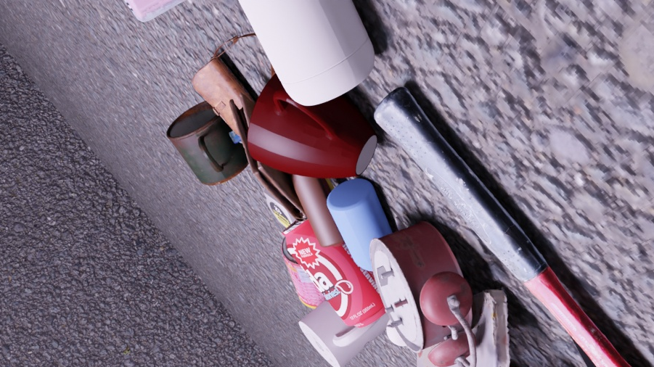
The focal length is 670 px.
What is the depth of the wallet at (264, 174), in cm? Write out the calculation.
Edges: (234, 86), (294, 220)
Actual span ~ 15.4 cm
Span in the image = sqrt((294 - 234)**2 + (220 - 86)**2) = 147 px
Distance from the camera = focal length * actual span / span in the image = 670 * 15.4 / 147 = 70.2 cm
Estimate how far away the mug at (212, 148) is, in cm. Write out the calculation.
Edges: (184, 112), (232, 178)
Actual span ~ 10.4 cm
Span in the image = sqrt((232 - 184)**2 + (178 - 112)**2) = 82 px
Distance from the camera = focal length * actual span / span in the image = 670 * 10.4 / 82 = 85.0 cm
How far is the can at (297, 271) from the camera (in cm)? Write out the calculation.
Edges: (281, 246), (320, 304)
Actual span ~ 9.5 cm
Span in the image = sqrt((320 - 281)**2 + (304 - 246)**2) = 70 px
Distance from the camera = focal length * actual span / span in the image = 670 * 9.5 / 70 = 90.9 cm
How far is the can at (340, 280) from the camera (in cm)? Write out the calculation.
Edges: (291, 225), (376, 320)
Actual span ~ 14.8 cm
Span in the image = sqrt((376 - 291)**2 + (320 - 225)**2) = 127 px
Distance from the camera = focal length * actual span / span in the image = 670 * 14.8 / 127 = 78.1 cm
